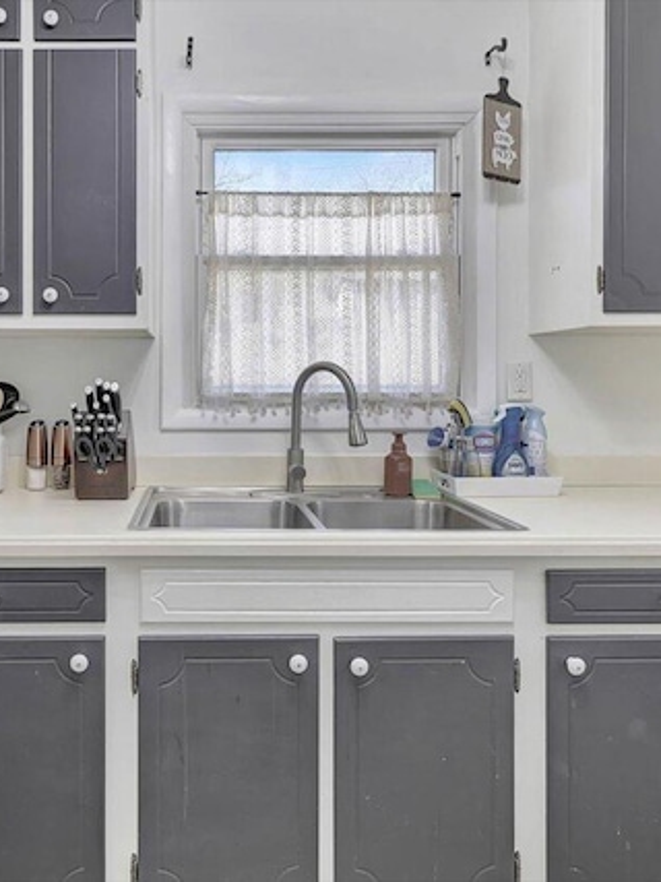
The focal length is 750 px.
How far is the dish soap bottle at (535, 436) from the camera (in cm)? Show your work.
Edge pixels: (534, 406), (535, 476)
Physical span: about 19.2 cm
Apparent span = sqrt((535 - 534)^2 + (476 - 406)^2) = 70 px
Depth = focal length * physical span / apparent span = 750 * 19.2 / 70 = 205.7 cm
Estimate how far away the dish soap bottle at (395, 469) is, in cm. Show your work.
Edge pixels: (398, 432), (397, 498)
Physical span: about 18.3 cm
Apparent span = sqrt((398 - 397)^2 + (498 - 432)^2) = 66 px
Depth = focal length * physical span / apparent span = 750 * 18.3 / 66 = 208.0 cm
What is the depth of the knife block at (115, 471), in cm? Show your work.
Edge pixels: (125, 412), (124, 500)
Physical span: about 22.5 cm
Apparent span = sqrt((125 - 124)^2 + (500 - 412)^2) = 88 px
Depth = focal length * physical span / apparent span = 750 * 22.5 / 88 = 191.8 cm
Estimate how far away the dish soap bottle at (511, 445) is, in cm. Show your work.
Edge pixels: (508, 406), (512, 475)
Physical span: about 18.8 cm
Apparent span = sqrt((512 - 508)^2 + (475 - 406)^2) = 69 px
Depth = focal length * physical span / apparent span = 750 * 18.8 / 69 = 204.3 cm
